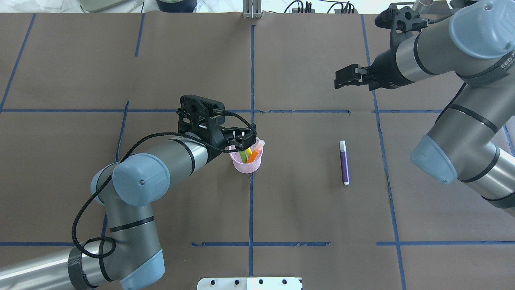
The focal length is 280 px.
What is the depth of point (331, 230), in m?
0.77
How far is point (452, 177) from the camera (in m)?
0.44
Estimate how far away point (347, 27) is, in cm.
102.3
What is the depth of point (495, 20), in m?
0.34
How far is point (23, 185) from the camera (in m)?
0.80
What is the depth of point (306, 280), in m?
0.73
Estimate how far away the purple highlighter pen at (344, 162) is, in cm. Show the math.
Physical size: about 13.6 cm
Edge pixels: (343, 140), (346, 185)
Size in pixels = sqrt((346 - 343)^2 + (185 - 140)^2) = 45 px
Depth = focal length * physical size / size in pixels = 280 * 13.6 / 45 = 84.6 cm
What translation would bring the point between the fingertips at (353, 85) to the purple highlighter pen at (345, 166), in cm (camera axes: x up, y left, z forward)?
-20.2, -3.2, 16.5
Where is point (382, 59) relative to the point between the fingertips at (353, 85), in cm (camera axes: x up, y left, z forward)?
1.7, -0.3, -14.9
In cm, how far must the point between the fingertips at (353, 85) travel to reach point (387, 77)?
15.2
